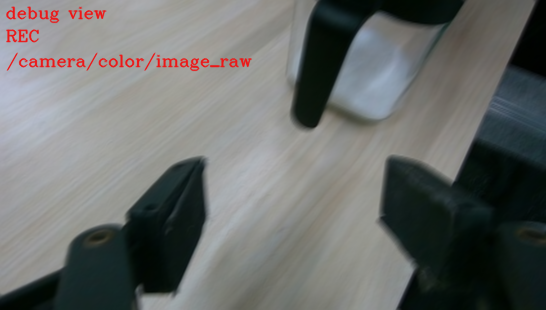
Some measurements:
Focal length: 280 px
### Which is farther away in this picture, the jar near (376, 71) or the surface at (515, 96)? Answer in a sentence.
Of the jar near (376, 71) and the surface at (515, 96), the camera is farther from the surface at (515, 96).

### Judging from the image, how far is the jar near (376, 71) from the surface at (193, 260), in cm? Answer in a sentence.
The distance separating the jar near (376, 71) and the surface at (193, 260) is roughly 12.5 cm.

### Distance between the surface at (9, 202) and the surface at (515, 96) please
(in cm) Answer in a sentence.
The straight-line distance between the surface at (9, 202) and the surface at (515, 96) is 130.0 cm.

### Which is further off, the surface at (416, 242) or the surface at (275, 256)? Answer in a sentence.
Of the surface at (416, 242) and the surface at (275, 256), the camera is farther from the surface at (275, 256).

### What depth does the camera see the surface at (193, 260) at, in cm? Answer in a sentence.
Relative to the camera, the surface at (193, 260) sits at a depth of 12.5 cm.

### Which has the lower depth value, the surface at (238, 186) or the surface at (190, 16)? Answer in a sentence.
In this photo, of the surface at (238, 186) and the surface at (190, 16), the one closer to the camera is the surface at (238, 186).

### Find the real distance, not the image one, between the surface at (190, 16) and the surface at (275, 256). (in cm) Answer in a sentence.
In the real scene, the surface at (190, 16) and the surface at (275, 256) are separated by 19.2 cm, point to point.

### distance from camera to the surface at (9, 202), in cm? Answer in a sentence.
From where the picture was taken, the surface at (9, 202) is about 13.3 cm away.

